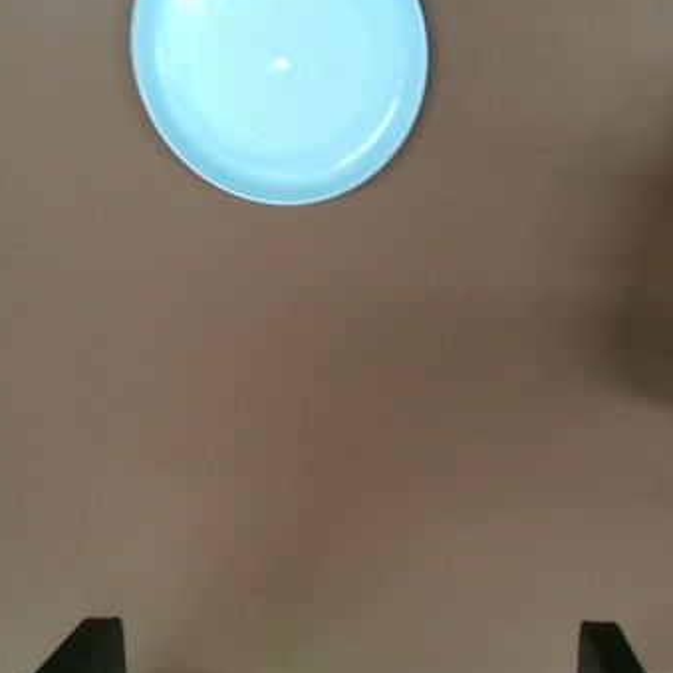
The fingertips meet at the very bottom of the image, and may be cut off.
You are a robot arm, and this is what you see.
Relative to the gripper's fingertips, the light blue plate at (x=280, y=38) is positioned 3 inches to the left, 10 inches up and 14 inches forward.
